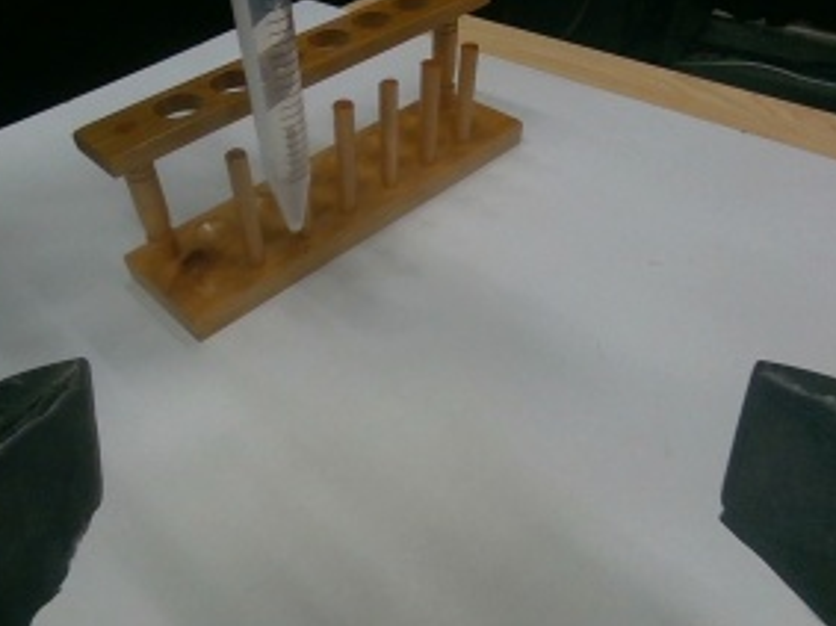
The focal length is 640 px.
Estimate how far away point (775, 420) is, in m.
0.07
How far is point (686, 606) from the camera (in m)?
0.21
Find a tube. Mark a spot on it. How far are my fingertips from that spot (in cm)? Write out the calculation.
Where the fingertips would meet: at (395, 385), depth ≈ 11.2 cm
Tube: at (273, 104), depth ≈ 19.0 cm
Forward = object depth - fingertip depth = 19.0 - 11.2 = 7.8 cm
Right of the fingertips ≈ -3.0 cm
Down from the fingertips ≈ -7.9 cm
Total distance = √(forward² + right² + down²) = √(7.8² + (-3.0)² + (-7.9)²) = 11.5 cm
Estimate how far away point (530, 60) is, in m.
0.52
